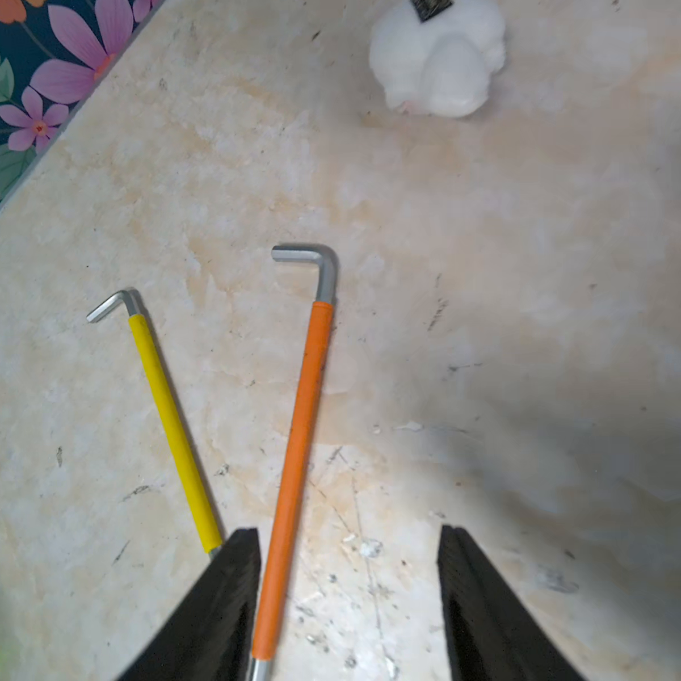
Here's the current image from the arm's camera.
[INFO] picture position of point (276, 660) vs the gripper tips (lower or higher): lower
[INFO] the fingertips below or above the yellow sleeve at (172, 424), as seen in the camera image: below
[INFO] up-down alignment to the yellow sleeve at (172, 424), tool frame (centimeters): down: 4.6
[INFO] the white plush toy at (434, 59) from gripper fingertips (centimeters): 20.7
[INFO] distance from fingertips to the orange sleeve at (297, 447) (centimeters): 9.1
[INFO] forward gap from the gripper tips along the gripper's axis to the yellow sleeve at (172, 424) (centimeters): 10.3
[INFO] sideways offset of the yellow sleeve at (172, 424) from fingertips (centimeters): left: 8.6
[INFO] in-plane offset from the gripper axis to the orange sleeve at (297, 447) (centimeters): left: 1.6, down: 4.0
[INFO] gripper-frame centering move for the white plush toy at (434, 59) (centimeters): right: 5.1, up: 11.7
